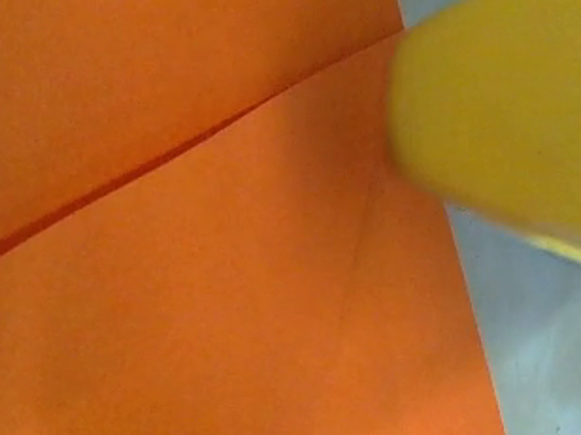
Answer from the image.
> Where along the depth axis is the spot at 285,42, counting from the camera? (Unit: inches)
About 3.9 inches.
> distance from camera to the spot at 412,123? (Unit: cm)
The camera is 7.9 centimeters from the spot at 412,123.
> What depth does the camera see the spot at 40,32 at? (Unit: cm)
The depth is 7.4 centimeters.
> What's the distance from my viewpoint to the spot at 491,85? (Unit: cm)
Around 7.2 centimeters.
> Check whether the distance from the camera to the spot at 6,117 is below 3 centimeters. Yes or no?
No
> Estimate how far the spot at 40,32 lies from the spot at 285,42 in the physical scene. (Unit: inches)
About 1.3 inches.
